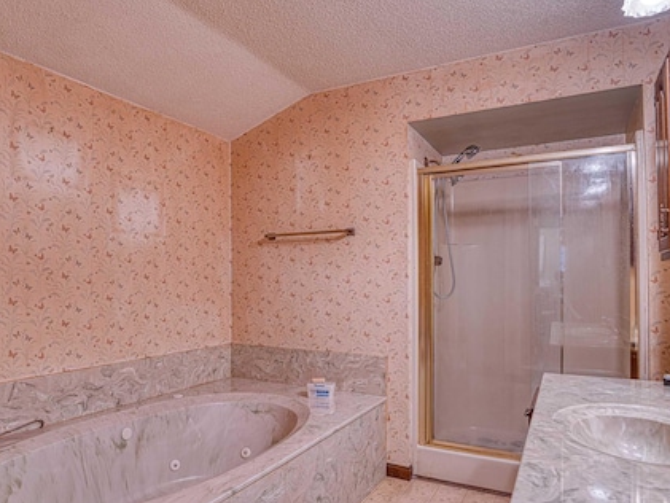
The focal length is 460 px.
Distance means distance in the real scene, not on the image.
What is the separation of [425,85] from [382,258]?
1.01 metres

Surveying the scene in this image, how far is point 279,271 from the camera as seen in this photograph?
302 centimetres

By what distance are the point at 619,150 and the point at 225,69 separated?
2049mm

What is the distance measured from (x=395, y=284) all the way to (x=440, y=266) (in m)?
0.40

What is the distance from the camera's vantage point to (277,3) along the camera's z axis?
6.72 feet

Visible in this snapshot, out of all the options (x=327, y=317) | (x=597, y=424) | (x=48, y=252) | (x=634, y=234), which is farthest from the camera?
(x=327, y=317)

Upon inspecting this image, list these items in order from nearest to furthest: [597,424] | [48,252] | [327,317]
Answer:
[597,424], [48,252], [327,317]

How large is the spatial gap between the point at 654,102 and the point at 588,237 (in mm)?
858

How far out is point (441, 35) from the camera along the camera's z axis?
7.83 ft

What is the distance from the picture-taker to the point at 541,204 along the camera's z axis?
290 cm

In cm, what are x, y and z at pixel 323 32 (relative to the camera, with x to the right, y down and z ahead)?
(-7, -107, 230)

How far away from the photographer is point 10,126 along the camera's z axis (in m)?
1.88

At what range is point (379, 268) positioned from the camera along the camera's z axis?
2744 mm

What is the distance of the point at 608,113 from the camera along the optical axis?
268 cm

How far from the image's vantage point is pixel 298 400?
249 cm

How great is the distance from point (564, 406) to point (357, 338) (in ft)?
4.55

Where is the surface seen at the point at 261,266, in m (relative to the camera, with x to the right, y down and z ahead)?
(-0.51, 0.11, 3.08)

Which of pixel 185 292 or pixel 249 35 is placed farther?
pixel 185 292

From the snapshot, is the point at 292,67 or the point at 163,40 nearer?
the point at 163,40

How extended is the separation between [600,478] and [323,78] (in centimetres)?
242

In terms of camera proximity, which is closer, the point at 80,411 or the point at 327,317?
the point at 80,411

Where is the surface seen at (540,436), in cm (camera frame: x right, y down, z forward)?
(53, 49, 123)

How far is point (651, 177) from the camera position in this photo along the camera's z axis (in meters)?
2.35
